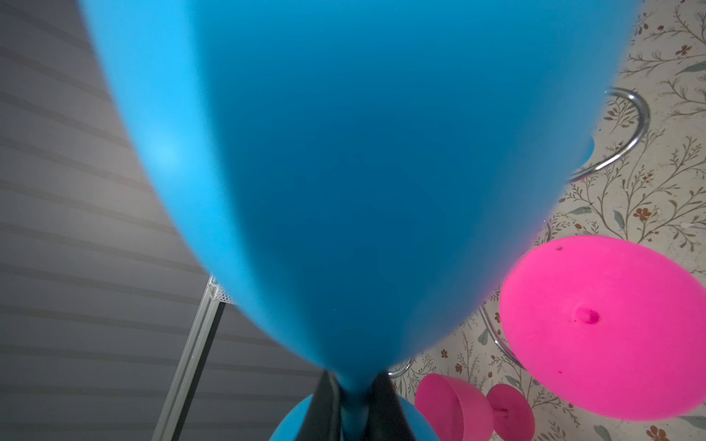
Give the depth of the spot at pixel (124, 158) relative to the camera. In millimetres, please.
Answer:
It's 420 mm away.
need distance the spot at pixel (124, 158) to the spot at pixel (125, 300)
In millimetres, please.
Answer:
Straight line: 231 mm.
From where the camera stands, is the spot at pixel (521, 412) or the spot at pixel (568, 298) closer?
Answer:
The spot at pixel (568, 298) is nearer the lens.
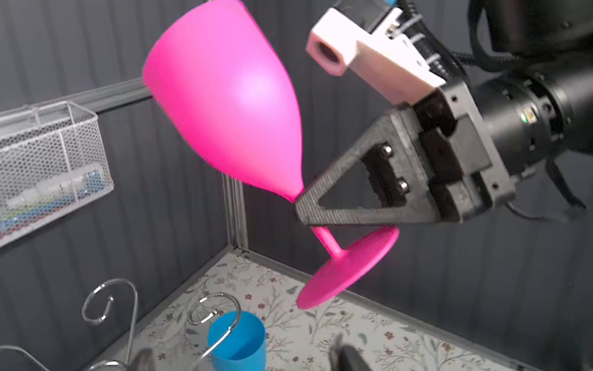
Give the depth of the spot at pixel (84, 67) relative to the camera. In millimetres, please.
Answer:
It's 554 mm away.
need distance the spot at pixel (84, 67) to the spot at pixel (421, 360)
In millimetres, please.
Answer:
Straight line: 748 mm.
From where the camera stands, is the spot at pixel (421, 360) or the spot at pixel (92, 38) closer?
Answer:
The spot at pixel (92, 38) is nearer the lens.
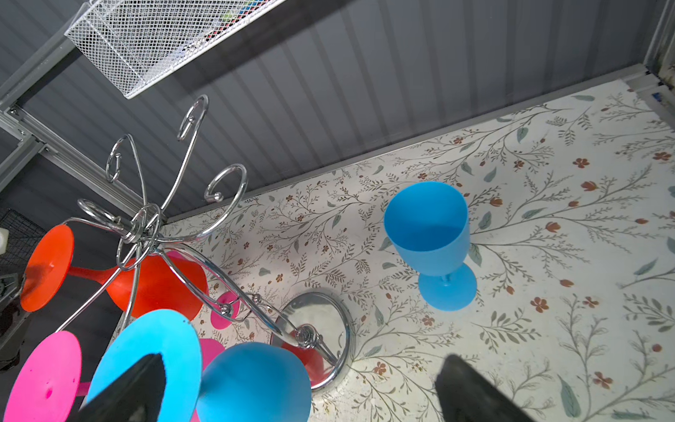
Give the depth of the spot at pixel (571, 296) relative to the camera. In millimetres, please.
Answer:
It's 368 mm away.
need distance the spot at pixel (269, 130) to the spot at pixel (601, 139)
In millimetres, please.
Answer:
Straight line: 565 mm.
